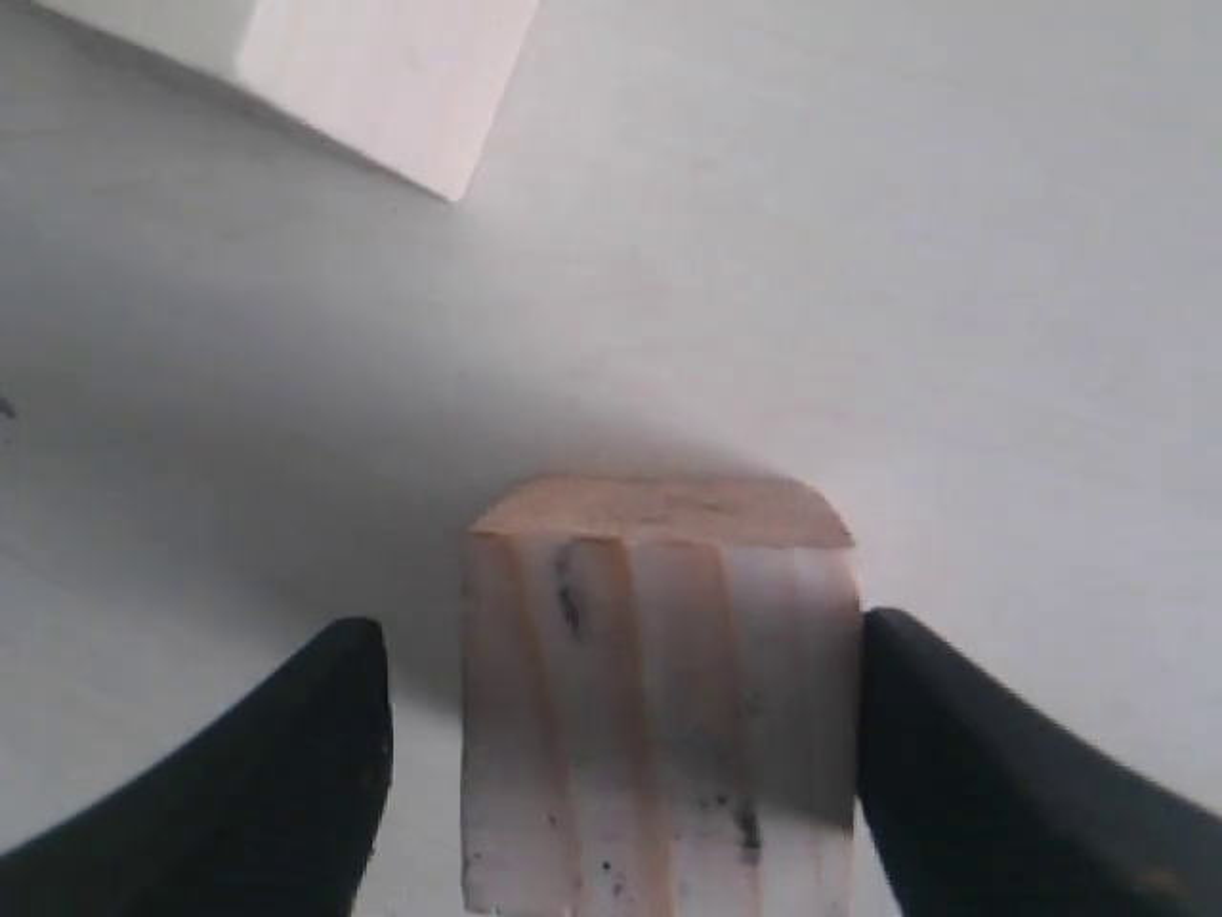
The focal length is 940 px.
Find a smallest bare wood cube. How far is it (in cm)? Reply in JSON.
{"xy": [663, 629], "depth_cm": 11.6}
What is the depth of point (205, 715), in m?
0.18
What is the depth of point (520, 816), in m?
0.12
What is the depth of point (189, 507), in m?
0.18
